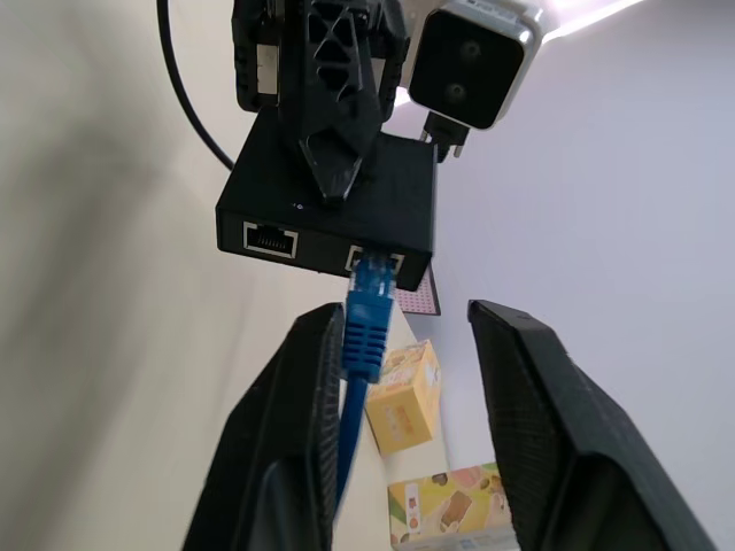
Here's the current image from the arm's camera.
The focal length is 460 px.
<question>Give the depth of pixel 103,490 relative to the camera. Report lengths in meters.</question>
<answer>0.169 m</answer>
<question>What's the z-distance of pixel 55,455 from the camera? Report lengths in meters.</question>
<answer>0.157 m</answer>
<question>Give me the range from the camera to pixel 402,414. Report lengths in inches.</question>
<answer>18.8 in</answer>
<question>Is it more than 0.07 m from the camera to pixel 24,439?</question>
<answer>Yep</answer>
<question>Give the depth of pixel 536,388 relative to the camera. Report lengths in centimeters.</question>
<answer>6.7 cm</answer>
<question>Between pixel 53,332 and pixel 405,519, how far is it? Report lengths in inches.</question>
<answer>14.5 in</answer>
